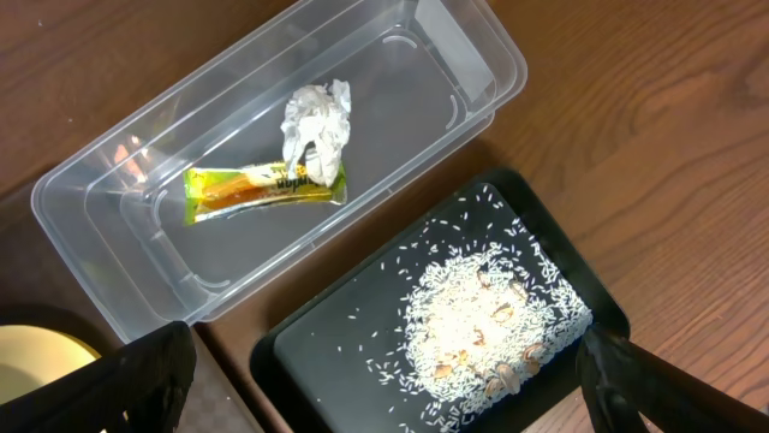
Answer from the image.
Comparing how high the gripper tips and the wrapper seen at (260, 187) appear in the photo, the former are lower.
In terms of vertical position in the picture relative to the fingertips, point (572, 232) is further up.
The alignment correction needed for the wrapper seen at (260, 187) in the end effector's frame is 10 cm left and 4 cm down.
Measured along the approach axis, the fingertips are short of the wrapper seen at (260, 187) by 23 cm.
